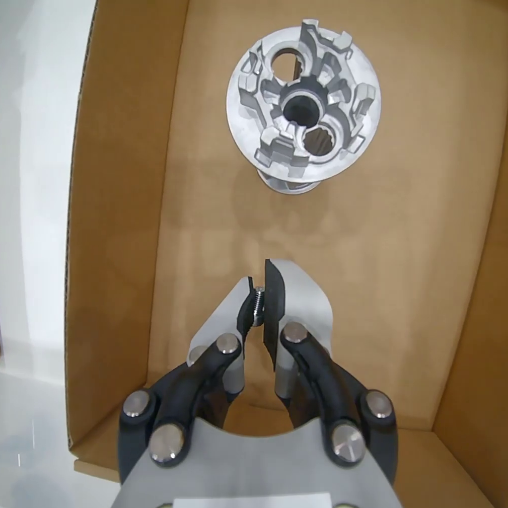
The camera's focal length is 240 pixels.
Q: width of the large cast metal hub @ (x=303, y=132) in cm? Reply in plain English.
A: Somewhere near 6.0 cm.
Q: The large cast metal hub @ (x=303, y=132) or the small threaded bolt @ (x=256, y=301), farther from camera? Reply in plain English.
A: The more distant is the small threaded bolt.
